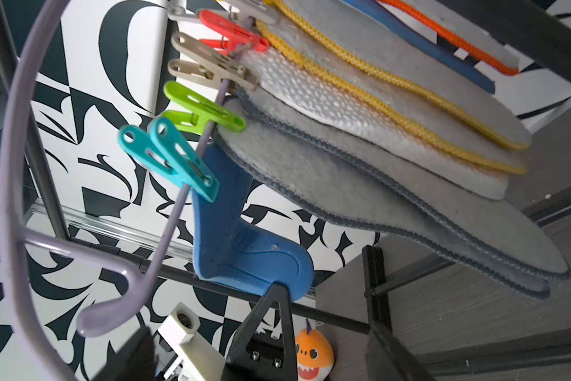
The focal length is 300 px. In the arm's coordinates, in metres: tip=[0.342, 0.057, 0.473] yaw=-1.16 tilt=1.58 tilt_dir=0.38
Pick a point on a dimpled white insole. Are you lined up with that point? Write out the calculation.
Dimpled white insole: at (289, 83)
Spot straight below the gripper: right of the image
Error right in the image ≈ 0.054 m (as if seen from straight overhead; perspective puts the point's pixel left of the landing spot)
Error up in the image ≈ 0.132 m
Image right, in the arm's axes = (cos(yaw), sin(yaw)) = (cos(-1.16), sin(-1.16)) = (0.399, -0.917)
Image up, in the arm's axes = (-sin(yaw), cos(yaw)) = (0.917, 0.399)
Move = error right × image right + error up × image up = 0.054 × (0.399, -0.917) + 0.132 × (0.917, 0.399) = (0.143, 0.003) m
New position = tip + move = (0.342, 0.057) + (0.143, 0.003) = (0.485, 0.060) m
Length of the move = √(0.143² + 0.003²) = 0.143 m
Lined up (within 0.02 m)? 0.143 ≥ 0.02, so no
